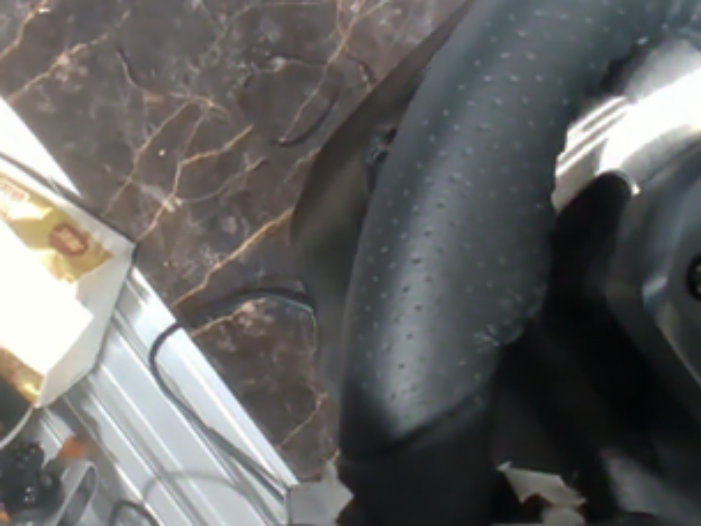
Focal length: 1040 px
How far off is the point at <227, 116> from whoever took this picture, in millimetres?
about 467 millimetres

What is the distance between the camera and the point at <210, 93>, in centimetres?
about 47 centimetres

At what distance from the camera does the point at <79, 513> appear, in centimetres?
about 56 centimetres

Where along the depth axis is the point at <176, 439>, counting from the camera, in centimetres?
about 56 centimetres

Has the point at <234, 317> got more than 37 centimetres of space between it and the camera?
yes

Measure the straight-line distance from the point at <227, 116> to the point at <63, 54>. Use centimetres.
about 9 centimetres

